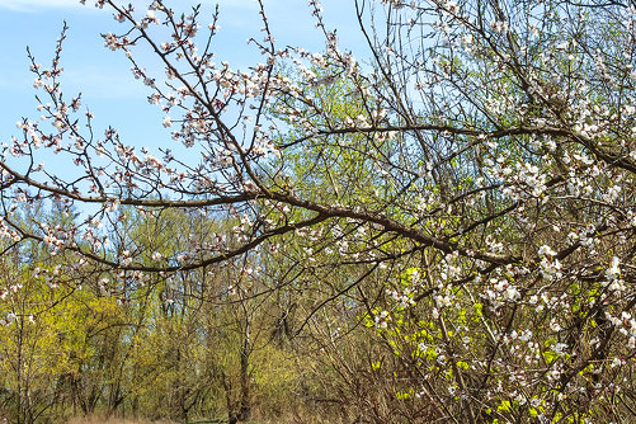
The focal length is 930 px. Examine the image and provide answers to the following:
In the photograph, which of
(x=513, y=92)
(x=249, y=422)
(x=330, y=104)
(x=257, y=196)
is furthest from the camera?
(x=249, y=422)

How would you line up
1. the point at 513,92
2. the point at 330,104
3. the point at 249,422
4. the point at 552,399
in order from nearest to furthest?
the point at 552,399 → the point at 513,92 → the point at 330,104 → the point at 249,422

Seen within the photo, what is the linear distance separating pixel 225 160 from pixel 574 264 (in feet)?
5.95

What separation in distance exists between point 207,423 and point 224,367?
1535 millimetres

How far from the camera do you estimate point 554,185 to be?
491 cm

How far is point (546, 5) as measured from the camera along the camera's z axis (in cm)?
716

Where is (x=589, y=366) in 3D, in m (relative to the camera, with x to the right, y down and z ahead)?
(1.44, 0.82, 4.82)

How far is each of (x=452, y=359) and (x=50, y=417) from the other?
20295 millimetres

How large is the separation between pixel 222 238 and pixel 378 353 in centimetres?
275

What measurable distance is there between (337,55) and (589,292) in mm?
2021

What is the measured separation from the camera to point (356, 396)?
23.1 feet

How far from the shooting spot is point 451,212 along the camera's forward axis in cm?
544

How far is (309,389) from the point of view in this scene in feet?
32.5

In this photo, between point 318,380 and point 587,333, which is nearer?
point 587,333

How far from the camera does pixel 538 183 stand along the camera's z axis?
439cm

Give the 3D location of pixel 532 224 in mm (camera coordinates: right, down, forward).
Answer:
(1278, 75, 5429)

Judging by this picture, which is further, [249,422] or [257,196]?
[249,422]

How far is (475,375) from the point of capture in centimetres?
525

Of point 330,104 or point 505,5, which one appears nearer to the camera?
point 505,5

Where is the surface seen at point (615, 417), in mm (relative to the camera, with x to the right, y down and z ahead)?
(2180, 1515, 6653)

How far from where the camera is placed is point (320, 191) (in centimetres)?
909

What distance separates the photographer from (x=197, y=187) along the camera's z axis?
4221 mm

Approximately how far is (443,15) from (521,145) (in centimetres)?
123
